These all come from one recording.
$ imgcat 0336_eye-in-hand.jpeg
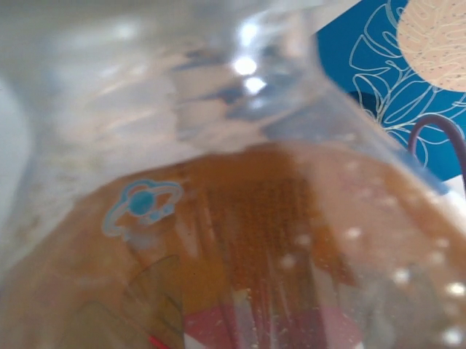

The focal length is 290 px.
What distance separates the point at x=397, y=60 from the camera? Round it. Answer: about 57 centimeters
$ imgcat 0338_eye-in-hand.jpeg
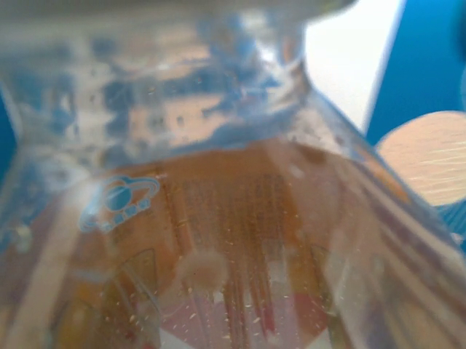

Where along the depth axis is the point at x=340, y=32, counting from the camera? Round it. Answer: about 40 centimeters
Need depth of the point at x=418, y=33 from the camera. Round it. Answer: about 38 centimeters
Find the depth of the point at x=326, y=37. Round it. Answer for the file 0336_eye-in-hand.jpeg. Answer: about 62 centimeters
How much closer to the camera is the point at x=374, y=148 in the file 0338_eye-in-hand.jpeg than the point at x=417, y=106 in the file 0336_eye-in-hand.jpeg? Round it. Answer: 10 centimeters
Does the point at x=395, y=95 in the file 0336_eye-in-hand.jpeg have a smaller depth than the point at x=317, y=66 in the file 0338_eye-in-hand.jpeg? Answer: nope
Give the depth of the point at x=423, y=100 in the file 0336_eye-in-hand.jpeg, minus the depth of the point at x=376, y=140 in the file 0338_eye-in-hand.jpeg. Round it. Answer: 10 centimeters
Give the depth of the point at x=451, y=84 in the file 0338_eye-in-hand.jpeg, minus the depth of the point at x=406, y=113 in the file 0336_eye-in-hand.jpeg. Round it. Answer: -18 centimeters
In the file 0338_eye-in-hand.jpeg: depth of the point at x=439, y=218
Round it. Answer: about 49 centimeters
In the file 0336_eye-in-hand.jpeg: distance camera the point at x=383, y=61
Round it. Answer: about 58 centimeters
